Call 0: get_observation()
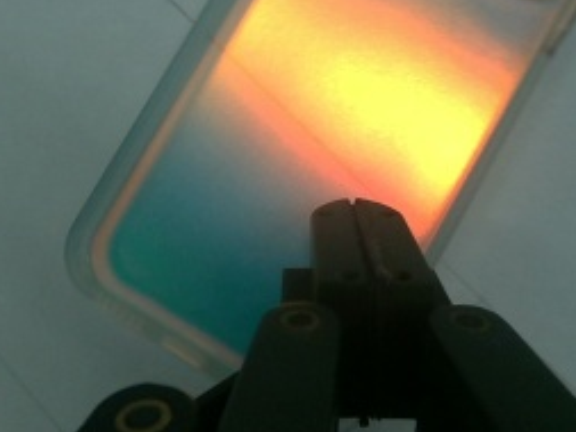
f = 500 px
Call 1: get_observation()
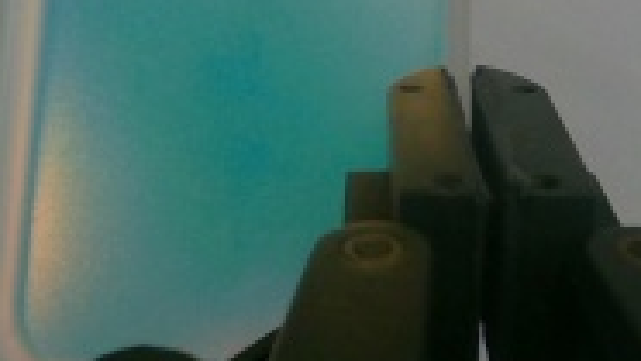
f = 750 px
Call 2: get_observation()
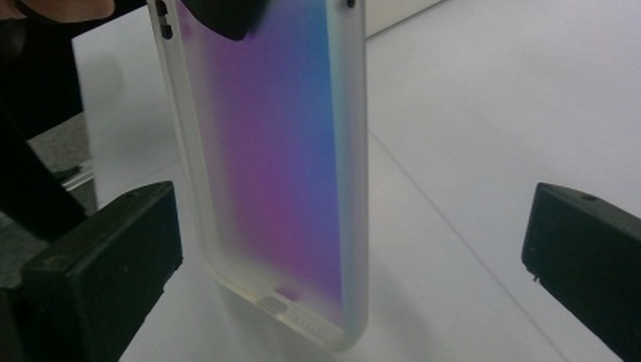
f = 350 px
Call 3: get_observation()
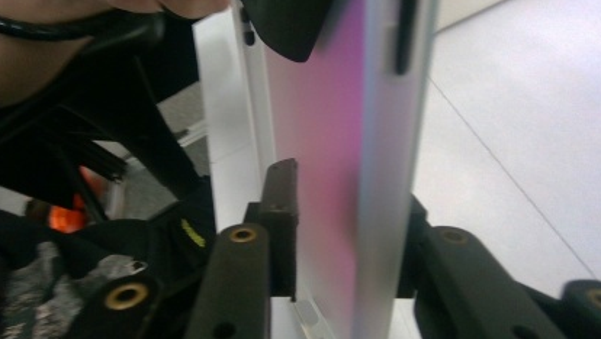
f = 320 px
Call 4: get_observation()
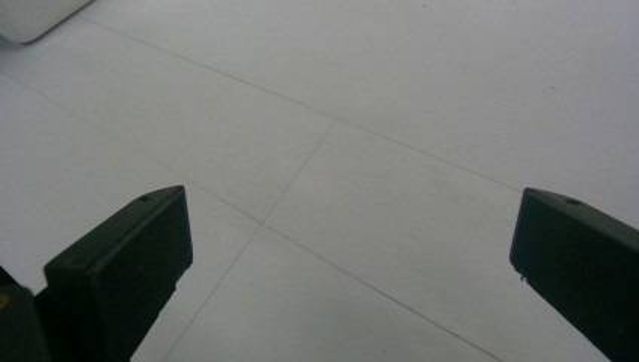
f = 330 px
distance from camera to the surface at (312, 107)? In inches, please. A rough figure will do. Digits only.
10
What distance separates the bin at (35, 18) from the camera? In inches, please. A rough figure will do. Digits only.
13
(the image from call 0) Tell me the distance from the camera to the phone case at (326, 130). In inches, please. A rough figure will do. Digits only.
5
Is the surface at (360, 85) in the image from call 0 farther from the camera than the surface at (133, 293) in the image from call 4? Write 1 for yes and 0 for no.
1
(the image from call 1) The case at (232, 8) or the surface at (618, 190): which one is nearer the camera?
case at (232, 8)
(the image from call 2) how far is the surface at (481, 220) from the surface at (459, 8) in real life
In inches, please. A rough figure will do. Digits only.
8
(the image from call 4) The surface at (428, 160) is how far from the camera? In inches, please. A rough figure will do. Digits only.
8
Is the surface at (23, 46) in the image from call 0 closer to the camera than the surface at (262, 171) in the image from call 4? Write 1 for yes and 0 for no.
1
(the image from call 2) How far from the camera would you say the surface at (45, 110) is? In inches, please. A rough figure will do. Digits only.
43
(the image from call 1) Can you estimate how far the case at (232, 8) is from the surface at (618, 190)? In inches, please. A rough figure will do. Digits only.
4
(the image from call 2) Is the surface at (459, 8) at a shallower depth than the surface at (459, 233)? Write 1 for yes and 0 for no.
0
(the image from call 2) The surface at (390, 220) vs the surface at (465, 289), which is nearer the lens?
surface at (465, 289)
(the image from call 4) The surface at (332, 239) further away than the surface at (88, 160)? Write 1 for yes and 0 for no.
0
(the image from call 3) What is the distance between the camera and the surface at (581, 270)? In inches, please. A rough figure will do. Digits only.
6
